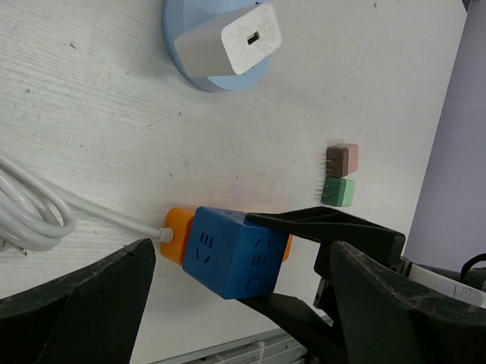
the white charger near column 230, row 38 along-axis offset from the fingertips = 5.5 inches.
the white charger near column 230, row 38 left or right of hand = Left.
